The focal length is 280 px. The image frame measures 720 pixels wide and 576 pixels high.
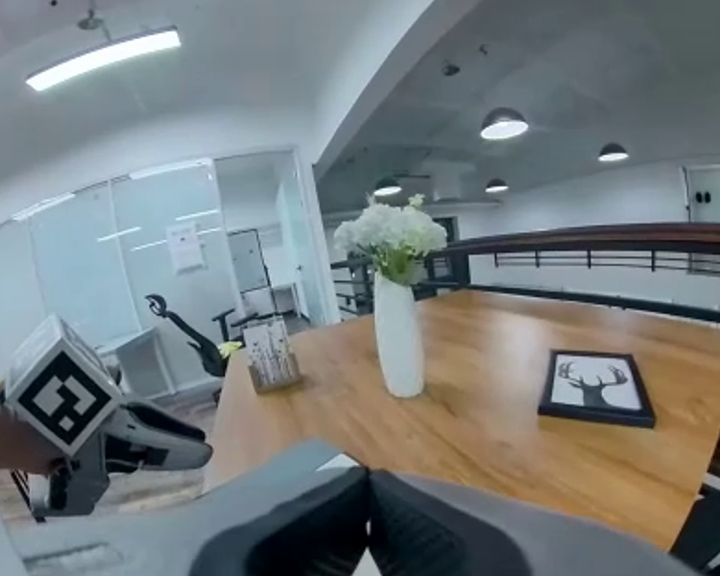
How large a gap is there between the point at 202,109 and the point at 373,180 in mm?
3443

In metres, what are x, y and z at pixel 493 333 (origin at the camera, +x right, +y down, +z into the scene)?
(0.334, 0.106, 0.648)

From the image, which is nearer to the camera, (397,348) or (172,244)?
(397,348)

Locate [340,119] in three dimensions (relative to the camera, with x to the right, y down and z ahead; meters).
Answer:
(-0.169, -1.488, 2.325)

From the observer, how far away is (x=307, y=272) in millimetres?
3539

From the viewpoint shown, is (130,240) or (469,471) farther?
(130,240)

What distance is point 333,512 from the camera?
0.231 ft

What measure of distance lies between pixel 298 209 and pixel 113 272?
7.271 feet

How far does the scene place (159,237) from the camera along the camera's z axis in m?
2.701

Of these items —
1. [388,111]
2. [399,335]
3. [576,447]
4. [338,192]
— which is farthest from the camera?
[338,192]

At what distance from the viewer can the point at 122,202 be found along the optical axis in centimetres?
251.8

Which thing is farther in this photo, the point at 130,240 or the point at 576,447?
the point at 130,240

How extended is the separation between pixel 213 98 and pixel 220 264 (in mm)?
1862

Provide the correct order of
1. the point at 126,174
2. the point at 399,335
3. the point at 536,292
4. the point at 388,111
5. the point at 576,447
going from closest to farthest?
the point at 576,447
the point at 399,335
the point at 536,292
the point at 126,174
the point at 388,111

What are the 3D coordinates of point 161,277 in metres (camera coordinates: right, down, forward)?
(-2.164, -0.170, 2.713)

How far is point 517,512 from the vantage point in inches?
2.31

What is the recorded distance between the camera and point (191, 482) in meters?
1.264

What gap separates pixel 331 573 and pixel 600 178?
6.753m

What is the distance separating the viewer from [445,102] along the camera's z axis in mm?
3739

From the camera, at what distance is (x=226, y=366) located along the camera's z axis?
219.4 cm

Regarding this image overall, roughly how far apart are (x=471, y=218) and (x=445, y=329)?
6.822 metres

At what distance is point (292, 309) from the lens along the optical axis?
446.3 centimetres

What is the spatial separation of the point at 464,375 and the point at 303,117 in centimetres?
344.9
